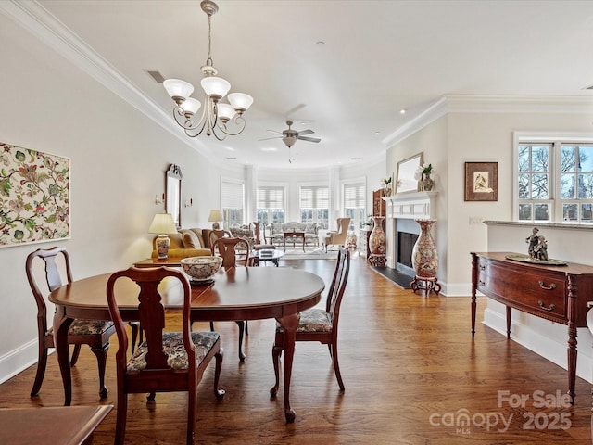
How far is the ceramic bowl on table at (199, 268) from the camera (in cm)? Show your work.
Edge pixels: (180, 265), (222, 263)
Physical span ~ 29.8 cm
Span in pixels = sqrt((222 - 180)**2 + (265 - 263)**2) = 42 px
Focal length ~ 290 px
Depth = focal length * physical span / span in pixels = 290 * 29.8 / 42 = 205.8 cm
